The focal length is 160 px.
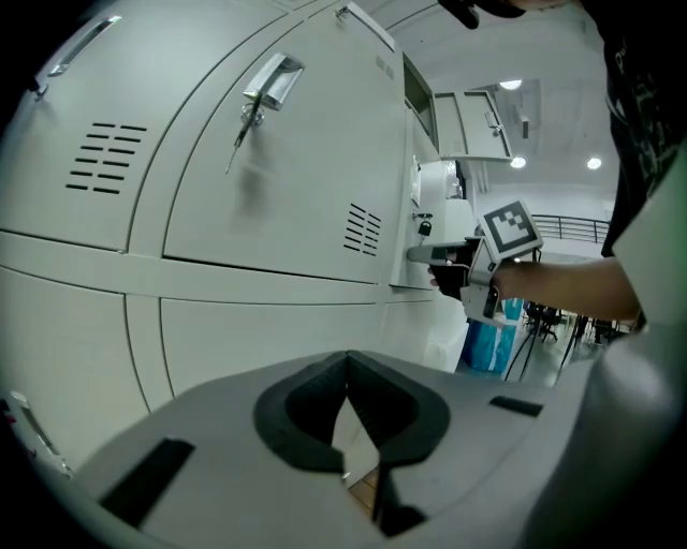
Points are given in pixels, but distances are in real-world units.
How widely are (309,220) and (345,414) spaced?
326 millimetres

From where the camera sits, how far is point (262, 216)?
5.14 inches

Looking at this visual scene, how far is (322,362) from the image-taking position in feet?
0.29

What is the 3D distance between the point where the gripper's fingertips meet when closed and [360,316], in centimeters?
12.7

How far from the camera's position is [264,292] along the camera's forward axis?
14.0 centimetres

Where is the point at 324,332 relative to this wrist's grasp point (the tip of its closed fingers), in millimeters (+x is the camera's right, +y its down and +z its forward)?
(-33, 22, 83)

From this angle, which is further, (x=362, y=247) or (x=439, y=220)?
(x=439, y=220)

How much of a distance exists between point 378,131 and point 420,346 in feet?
1.79

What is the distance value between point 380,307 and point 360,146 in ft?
0.84

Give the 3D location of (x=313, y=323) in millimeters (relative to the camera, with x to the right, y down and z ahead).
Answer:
(-36, 59, 181)

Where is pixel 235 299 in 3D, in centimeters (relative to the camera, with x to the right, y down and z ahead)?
(-9.4, 2.4, 12.3)

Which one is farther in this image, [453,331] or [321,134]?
[453,331]

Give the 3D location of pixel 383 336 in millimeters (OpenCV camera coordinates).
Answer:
(73, 120, 287)

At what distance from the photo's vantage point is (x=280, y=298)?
5.96 inches

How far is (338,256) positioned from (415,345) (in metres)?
0.38

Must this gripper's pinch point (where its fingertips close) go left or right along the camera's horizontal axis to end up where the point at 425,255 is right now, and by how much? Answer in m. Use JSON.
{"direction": "right", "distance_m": 0.118}

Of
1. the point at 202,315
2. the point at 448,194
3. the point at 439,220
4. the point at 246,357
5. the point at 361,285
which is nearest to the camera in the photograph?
the point at 202,315

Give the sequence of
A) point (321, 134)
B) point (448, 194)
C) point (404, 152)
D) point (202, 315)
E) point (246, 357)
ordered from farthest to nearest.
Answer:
point (448, 194) > point (404, 152) > point (321, 134) > point (246, 357) > point (202, 315)

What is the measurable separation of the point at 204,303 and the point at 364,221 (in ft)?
0.68

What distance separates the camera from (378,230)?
244mm

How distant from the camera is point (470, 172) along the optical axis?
3877mm

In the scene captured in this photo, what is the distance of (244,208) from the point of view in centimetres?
11.9

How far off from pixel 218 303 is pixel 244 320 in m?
0.03

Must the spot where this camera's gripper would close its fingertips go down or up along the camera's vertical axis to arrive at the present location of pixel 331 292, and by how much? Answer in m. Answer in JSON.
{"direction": "up", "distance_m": 0.029}

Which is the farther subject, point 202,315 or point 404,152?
point 404,152

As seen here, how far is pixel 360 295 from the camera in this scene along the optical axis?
23.0 cm

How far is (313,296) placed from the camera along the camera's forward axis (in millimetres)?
178
